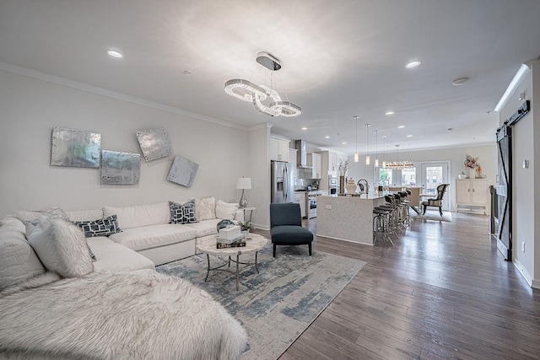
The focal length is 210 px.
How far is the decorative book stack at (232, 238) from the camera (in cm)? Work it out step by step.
Edge pixels: (216, 238), (245, 238)
Actual span ≈ 36.7 cm
Span in pixels = 245 - 216 = 29 px
Distance from the camera = focal length * actual span / span in pixels = 210 * 36.7 / 29 = 265.8 cm
